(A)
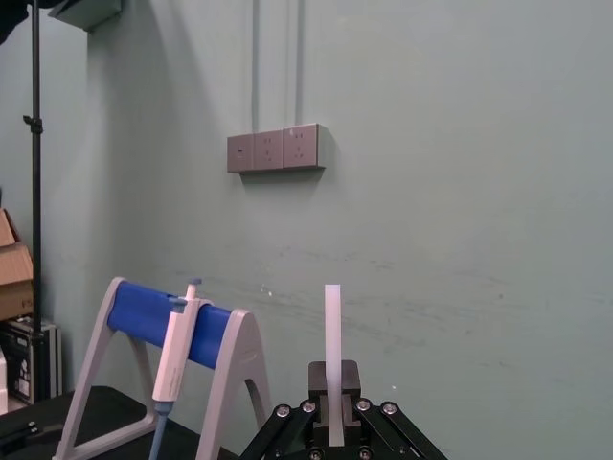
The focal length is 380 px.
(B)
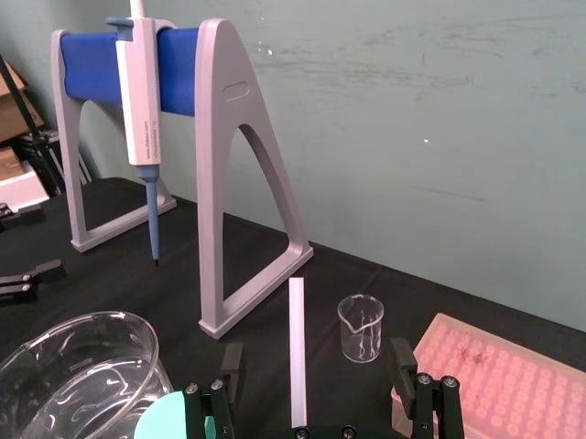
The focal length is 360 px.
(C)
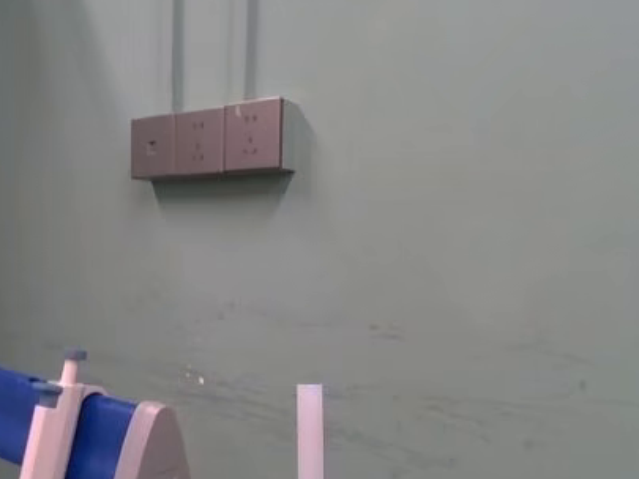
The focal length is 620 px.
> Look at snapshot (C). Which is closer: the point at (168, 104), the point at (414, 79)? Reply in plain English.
The point at (414, 79) is in front.
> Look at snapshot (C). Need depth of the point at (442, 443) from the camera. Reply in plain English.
About 0.69 metres from the camera.
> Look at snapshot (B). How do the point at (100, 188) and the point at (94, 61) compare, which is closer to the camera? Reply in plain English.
The point at (94, 61) is nearer the lens.
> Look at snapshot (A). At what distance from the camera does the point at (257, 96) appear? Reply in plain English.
The camera is 0.89 metres from the point at (257, 96).
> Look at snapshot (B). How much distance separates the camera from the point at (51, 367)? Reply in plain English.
About 0.23 metres from the camera.
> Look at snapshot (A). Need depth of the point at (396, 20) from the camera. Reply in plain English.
Around 0.70 metres.
